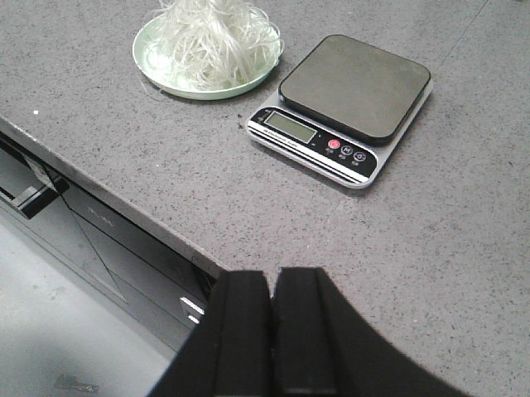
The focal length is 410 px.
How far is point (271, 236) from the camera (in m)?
0.376
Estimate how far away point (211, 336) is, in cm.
8.2
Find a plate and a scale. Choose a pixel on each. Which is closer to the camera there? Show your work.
Plate: pixel (151, 62), depth ≈ 49.8 cm
Scale: pixel (337, 116), depth ≈ 42.3 cm
Compare the depths: 42.3 < 49.8
Closer to the camera: scale
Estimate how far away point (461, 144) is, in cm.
45.5
